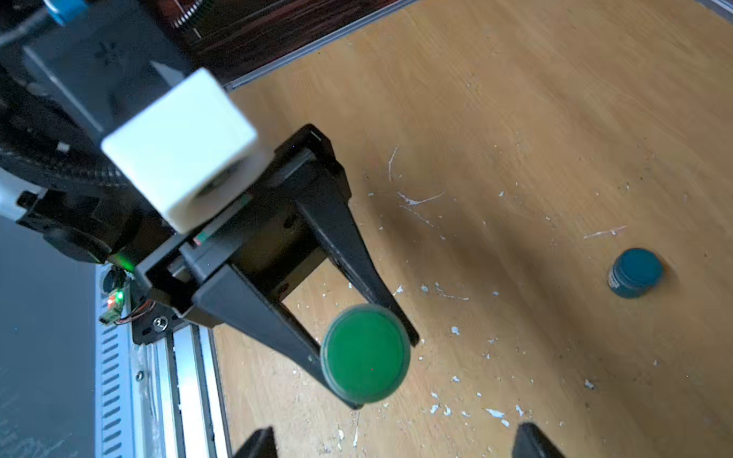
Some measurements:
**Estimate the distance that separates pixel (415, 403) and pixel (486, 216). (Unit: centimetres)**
19 cm

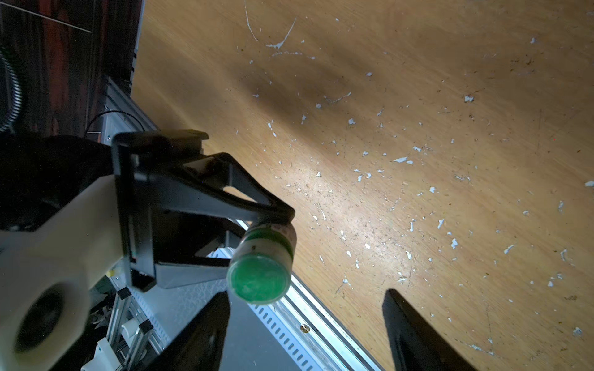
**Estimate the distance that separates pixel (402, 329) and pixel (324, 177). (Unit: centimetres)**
22 cm

